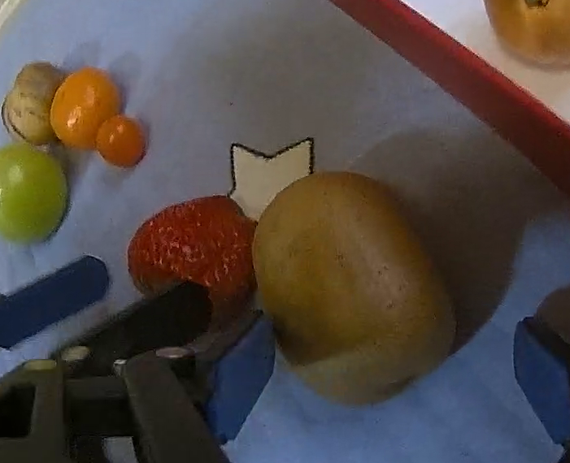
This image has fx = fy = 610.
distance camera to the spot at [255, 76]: 24.9 cm
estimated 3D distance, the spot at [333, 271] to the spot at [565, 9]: 9.7 cm
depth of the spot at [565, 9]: 14.8 cm
